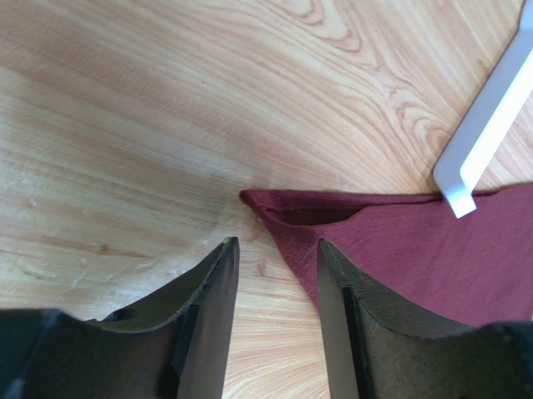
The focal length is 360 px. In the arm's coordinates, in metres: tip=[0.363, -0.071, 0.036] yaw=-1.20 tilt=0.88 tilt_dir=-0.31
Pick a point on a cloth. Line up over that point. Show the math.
Cloth: pixel (463, 265)
Where the gripper would land: (242, 231)
Gap right in the image ~ 0.232 m
Gap up in the image ~ -0.075 m
Image right, in the arm's axes = (cos(yaw), sin(yaw)) = (cos(-1.20), sin(-1.20)) = (0.362, -0.932)
Image up, in the arm's axes = (-sin(yaw), cos(yaw)) = (0.932, 0.362)
Move = gap right * image right + gap up * image up = 0.232 * (0.362, -0.932) + (-0.075) * (0.932, 0.362) = (0.014, -0.243) m
Target = tip + move = (0.363, -0.071) + (0.014, -0.243) = (0.377, -0.314) m
Length of the move = sqrt(0.014**2 + (-0.243)**2) = 0.243 m
Lined up before moving (within 0.02 m)? 0.243 >= 0.02, so no
